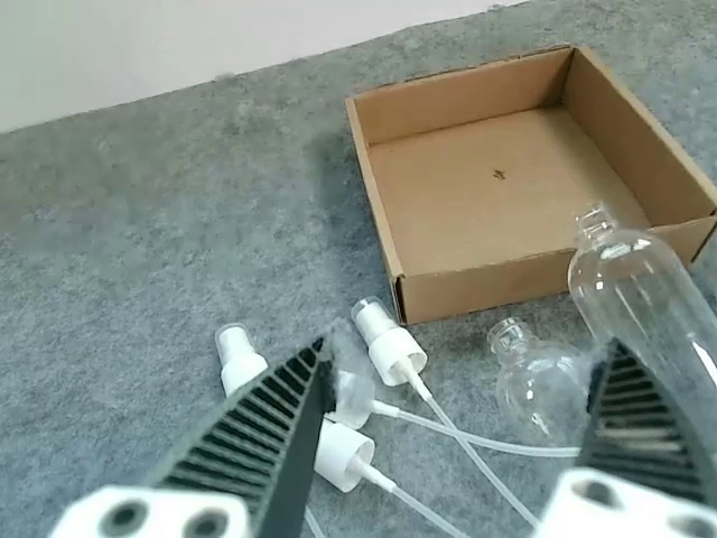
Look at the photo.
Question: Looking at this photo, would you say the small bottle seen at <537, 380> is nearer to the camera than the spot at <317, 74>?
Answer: yes

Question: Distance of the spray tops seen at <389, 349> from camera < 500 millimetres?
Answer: yes

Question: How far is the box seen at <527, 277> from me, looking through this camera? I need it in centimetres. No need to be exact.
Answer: That's 23 centimetres.

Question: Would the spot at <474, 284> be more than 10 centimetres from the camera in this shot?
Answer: yes

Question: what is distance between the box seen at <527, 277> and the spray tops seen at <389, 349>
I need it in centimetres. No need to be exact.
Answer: Somewhere around 7 centimetres.

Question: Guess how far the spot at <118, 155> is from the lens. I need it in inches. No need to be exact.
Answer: Close to 15 inches.

